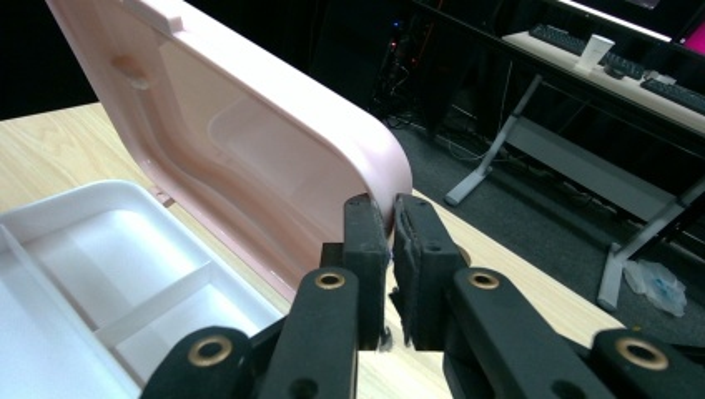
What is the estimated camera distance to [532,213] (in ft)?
6.011

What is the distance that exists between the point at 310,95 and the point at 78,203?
0.749ft

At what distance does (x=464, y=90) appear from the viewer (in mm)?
2245

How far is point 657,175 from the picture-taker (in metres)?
1.655

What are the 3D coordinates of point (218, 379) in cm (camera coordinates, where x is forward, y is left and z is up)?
(5.0, 1.8, -2.5)

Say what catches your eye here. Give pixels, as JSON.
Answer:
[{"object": "small hinges", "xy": [162, 197]}]

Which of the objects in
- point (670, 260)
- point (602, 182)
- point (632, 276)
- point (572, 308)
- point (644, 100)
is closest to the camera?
point (572, 308)

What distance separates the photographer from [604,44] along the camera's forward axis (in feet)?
3.977

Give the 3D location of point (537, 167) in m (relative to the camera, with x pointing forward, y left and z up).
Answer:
(2.156, -1.114, 0.192)

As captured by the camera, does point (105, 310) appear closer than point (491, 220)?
Yes

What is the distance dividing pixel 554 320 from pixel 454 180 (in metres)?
1.450

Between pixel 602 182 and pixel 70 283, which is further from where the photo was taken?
pixel 602 182

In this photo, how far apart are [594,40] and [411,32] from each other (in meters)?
1.071

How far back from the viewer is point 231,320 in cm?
24.0

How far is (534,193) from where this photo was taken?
198.7cm

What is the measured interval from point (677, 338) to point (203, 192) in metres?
1.869

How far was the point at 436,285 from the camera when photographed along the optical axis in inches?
3.01

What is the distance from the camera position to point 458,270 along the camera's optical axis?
0.246 feet
